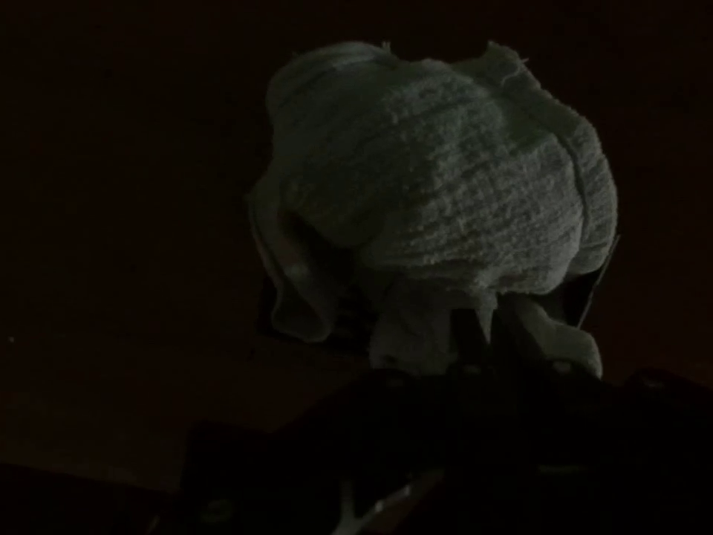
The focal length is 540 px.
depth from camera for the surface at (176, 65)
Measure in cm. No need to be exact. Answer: 31 cm.
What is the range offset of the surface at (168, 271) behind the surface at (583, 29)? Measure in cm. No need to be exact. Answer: It's 8 cm deeper.
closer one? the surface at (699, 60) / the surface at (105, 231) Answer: The surface at (699, 60).
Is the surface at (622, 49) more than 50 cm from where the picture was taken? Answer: no
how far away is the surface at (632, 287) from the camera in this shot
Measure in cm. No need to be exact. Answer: Roughly 36 cm from the viewpoint.
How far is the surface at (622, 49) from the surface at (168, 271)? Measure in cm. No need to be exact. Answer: roughly 31 cm
